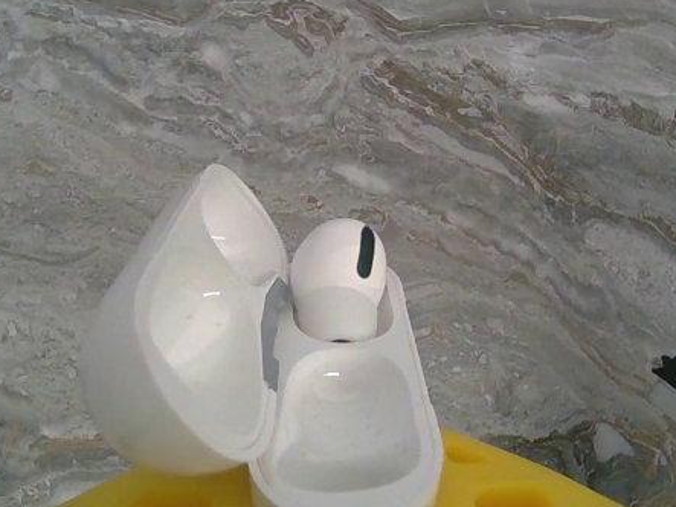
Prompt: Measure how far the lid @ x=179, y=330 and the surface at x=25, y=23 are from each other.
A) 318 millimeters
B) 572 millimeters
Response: A

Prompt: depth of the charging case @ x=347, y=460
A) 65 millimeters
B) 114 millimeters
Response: A

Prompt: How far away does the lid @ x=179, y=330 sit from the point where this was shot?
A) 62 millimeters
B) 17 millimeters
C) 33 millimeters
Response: A

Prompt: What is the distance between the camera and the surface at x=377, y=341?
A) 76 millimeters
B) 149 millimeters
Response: A

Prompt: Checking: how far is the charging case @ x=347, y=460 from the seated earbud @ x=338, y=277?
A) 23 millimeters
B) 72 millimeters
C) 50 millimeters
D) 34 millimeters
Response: A

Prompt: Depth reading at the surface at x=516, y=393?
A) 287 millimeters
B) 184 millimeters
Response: A

